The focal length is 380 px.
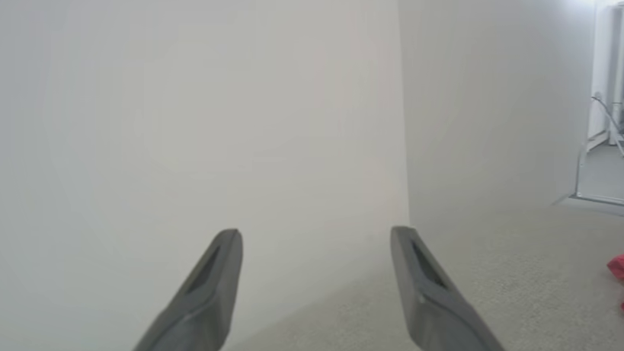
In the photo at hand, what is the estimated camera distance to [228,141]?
439 millimetres

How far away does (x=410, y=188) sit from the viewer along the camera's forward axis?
62.7 cm

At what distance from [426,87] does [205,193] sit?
1.290 feet

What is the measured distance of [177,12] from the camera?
0.375 meters

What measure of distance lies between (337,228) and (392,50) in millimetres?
277

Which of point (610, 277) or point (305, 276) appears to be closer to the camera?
point (610, 277)

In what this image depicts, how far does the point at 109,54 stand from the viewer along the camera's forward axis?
35.4 centimetres

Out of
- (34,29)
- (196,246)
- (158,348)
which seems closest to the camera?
(158,348)

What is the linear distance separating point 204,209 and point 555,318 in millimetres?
364

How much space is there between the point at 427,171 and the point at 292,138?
0.929 feet

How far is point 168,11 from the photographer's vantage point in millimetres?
370

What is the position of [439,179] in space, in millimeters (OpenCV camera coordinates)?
(230, 7, 669)

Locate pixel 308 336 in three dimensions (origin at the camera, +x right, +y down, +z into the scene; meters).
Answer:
(-0.003, 0.148, 0.341)

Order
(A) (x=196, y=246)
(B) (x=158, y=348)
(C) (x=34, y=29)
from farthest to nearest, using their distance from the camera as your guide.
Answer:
1. (A) (x=196, y=246)
2. (C) (x=34, y=29)
3. (B) (x=158, y=348)

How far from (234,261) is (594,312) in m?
0.345

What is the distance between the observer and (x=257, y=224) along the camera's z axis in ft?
1.562

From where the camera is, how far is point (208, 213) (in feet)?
1.439

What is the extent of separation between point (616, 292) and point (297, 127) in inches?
14.79

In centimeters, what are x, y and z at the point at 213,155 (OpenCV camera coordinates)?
(-11.2, -2.3, 43.1)

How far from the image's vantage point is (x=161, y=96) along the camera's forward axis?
38.9 cm

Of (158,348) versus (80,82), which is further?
(80,82)

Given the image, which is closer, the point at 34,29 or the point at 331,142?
the point at 34,29

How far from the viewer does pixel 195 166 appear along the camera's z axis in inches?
16.62
